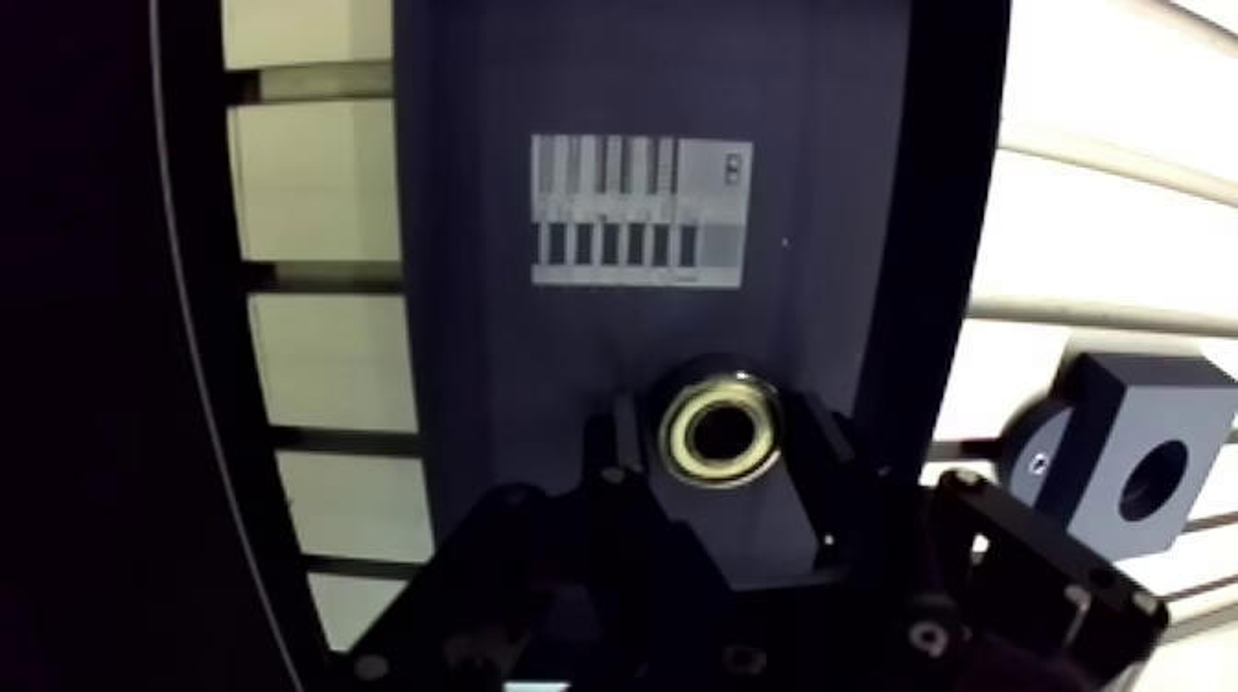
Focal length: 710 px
the white striped label at (642, 210) how wide
[mm] No need to be exact. 50
Say the depth of the dark blue tray at (481, 276). [mm] No need to be exact. 164
